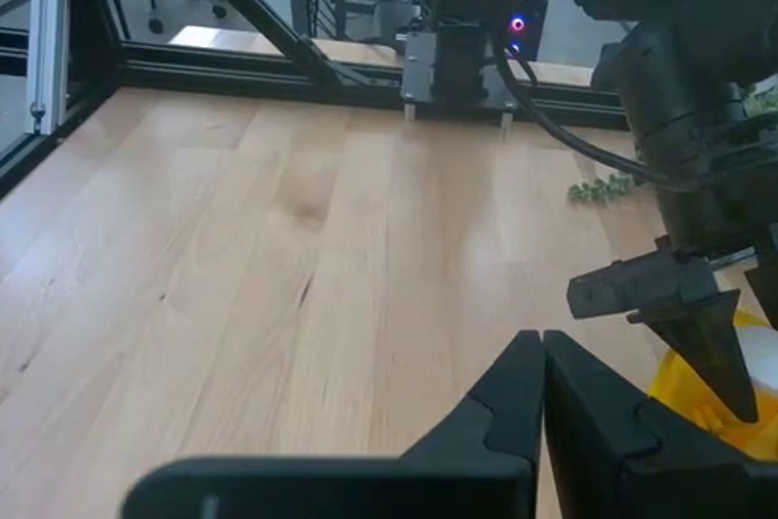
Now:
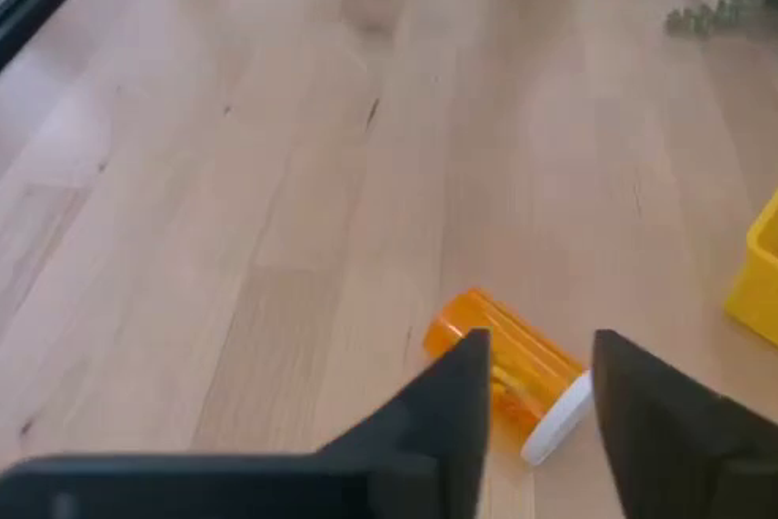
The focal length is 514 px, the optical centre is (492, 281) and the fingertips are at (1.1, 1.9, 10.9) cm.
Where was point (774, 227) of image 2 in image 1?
[673, 389]
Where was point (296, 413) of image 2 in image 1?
out of view
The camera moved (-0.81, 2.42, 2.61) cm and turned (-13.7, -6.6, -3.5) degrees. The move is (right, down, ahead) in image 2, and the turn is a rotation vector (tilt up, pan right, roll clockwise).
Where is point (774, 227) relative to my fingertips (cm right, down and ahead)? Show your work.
Same point in image 1: (673, 389)
Lens distortion: small
With the camera's turn undone = (673, 389) rotated by (13.7, 6.6, 3.5) degrees = (734, 280)
Disparity in y = 280 - 227 = 53 px
Pixels from centre = 280 - 281 = -1 px
Depth = (focal length * move down - pixels from centre * move ahead) / disparity = (514 * 2.42 - (-1) * 2.61) / 53 = (1243.88 - (-2.61)) / 53 = 1246.49 / 53 = 23.5 cm
Right of the camera = (x - centre x) * depth / focal length = (774 - 492) * 23.5 / 514 = 12.9 cm
Down from the camera = (y - centre y) * depth / focal length = (227 - 281) * 23.5 / 514 = -2.5 cm
From the fingertips = (right, down, depth) - fingertips = (12.9, -2.5, 23.5) - (1.1, 1.9, 10.9) = (11.8, -4.4, 12.6) cm
Between the fingers? no
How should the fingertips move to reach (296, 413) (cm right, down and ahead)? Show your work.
Same point in image 1: out of view, so can't triangulate
Depth ~ 21.4 cm
Right of the camera = (x - centre x) * depth / focal length = (296 - 492) * 21.4 / 514 = -8.2 cm
Down from the camera = (y - centre y) * depth / focal length = (413 - 281) * 21.4 / 514 = 5.5 cm
From the fingertips = (right, down, depth) - fingertips = (-8.2, 5.5, 21.4) - (1.1, 1.9, 10.9) = (-9.3, 3.6, 10.5) cm
Between the fingers? no
